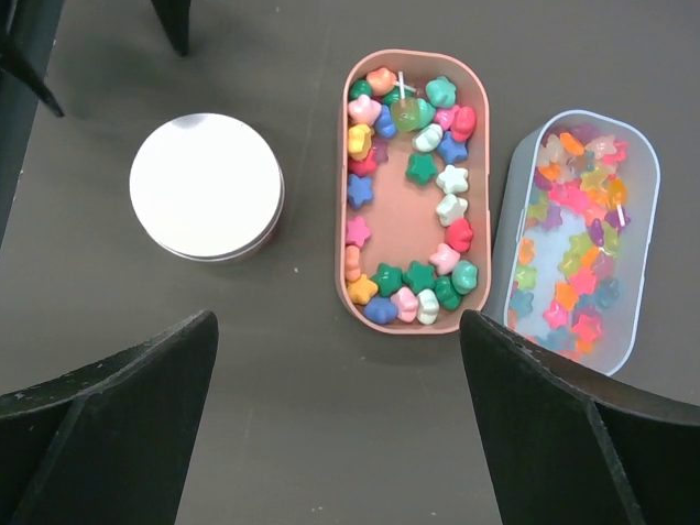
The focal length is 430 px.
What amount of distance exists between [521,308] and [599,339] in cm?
6.3

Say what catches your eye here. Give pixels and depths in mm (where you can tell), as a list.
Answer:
- clear oval tray (641, 196)
- small round jar (206, 187): 238 mm
- candies (422, 277): 304 mm
- pink oval tray (415, 326): 303 mm

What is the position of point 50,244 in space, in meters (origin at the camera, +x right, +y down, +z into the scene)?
(-0.201, -0.012, 0.285)

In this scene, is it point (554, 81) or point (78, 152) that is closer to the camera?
point (78, 152)

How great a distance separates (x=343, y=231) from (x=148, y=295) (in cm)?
14.2

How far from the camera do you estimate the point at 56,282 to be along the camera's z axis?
28.4 cm

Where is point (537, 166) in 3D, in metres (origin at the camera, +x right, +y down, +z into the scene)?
(0.138, -0.070, 0.316)

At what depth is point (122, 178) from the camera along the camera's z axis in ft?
0.970

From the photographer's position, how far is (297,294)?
309 millimetres

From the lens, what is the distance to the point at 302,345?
0.306 metres

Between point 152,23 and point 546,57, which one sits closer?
point 152,23

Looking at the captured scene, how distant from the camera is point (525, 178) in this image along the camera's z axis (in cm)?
30.5

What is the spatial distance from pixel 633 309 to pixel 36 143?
43.0 cm

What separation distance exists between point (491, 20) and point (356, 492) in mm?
381

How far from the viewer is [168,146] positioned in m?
0.237

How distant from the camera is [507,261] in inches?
11.75

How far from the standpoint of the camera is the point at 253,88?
314mm
